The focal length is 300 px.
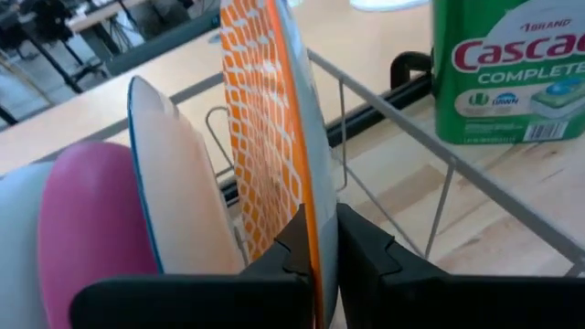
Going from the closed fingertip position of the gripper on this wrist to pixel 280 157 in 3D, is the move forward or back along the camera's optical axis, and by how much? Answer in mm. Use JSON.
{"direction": "forward", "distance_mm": 32}

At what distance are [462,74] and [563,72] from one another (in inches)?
2.94

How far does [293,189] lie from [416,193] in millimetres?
214

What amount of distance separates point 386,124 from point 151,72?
75.5cm

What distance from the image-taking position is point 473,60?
0.838 ft

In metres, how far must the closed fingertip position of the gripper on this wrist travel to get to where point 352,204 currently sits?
0.214

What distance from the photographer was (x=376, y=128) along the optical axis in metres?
0.389

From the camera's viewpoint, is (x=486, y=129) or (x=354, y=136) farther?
(x=354, y=136)

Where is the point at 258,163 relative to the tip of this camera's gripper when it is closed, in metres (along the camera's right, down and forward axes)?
(-0.032, -0.022, 0.061)

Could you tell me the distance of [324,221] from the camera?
2.91 inches

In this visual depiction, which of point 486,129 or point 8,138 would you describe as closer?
point 486,129

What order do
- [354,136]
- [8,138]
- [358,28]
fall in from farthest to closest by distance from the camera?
[8,138], [358,28], [354,136]

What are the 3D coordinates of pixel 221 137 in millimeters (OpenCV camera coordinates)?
(-122, -49, 488)

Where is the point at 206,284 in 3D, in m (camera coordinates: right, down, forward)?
(-0.011, 0.014, 0.035)

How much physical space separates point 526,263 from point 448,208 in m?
0.072

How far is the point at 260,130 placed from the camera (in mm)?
163

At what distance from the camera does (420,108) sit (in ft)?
1.278

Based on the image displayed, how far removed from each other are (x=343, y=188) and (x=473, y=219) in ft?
0.424

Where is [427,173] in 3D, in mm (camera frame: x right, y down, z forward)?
(141, 6, 317)

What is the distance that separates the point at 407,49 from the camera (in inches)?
21.03

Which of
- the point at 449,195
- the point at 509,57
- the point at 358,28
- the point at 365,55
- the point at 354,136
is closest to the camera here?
the point at 509,57

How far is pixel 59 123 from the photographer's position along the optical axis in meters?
0.783

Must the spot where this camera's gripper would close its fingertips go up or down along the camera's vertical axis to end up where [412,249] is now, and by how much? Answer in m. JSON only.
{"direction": "down", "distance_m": 0.055}

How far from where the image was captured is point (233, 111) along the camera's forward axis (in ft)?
0.644

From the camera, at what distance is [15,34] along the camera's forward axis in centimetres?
184.5

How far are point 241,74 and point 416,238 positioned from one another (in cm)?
21.0
